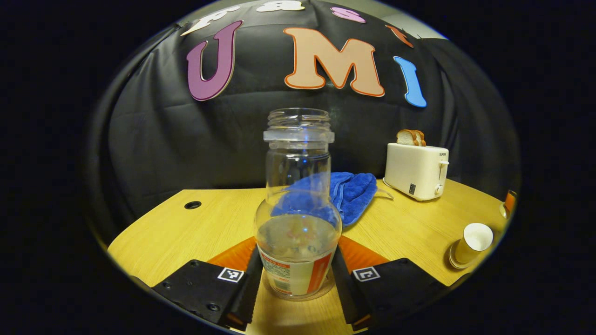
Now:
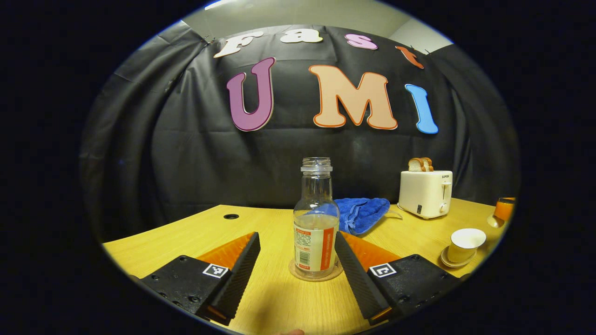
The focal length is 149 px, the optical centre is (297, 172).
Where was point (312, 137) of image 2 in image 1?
[282, 101]
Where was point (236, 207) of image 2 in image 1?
[199, 192]
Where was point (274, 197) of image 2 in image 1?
[240, 175]
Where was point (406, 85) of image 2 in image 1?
[394, 57]
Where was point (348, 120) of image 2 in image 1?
[328, 82]
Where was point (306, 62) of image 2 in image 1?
[281, 26]
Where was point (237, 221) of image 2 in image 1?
[199, 210]
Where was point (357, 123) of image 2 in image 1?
[339, 85]
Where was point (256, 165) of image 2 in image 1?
[216, 139]
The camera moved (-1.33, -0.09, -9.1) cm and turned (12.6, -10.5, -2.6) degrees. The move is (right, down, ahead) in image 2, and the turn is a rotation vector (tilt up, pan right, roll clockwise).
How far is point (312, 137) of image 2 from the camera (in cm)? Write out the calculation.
Same point in image 1: (282, 101)
Lens distortion: too large to triangulate
Depth ≈ 52.1 cm
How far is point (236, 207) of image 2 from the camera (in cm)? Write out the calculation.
Same point in image 1: (199, 192)
Lens distortion: too large to triangulate
Depth ≈ 55.4 cm
